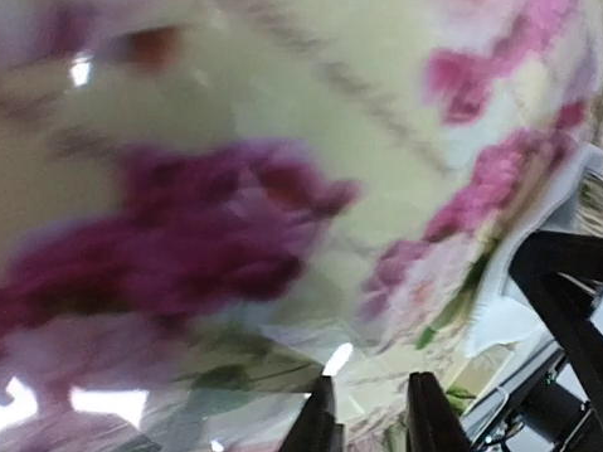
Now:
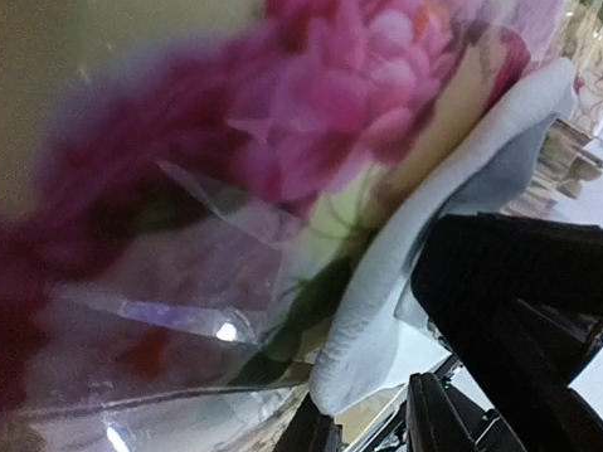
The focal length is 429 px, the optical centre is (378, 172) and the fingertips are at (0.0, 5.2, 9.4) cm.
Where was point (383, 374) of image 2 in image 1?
[496, 333]
